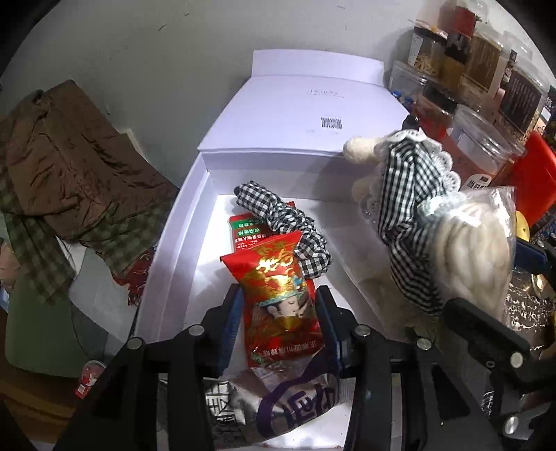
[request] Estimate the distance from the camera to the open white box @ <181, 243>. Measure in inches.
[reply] 5.6 inches
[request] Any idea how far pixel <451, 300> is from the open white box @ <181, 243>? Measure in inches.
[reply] 6.6 inches
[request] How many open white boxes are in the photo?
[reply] There is one open white box.
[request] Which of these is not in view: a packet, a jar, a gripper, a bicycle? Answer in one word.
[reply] Bicycle
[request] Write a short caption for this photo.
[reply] A black gripper reaches over an open container holding colourful packets and a black-and-white checked cloth.
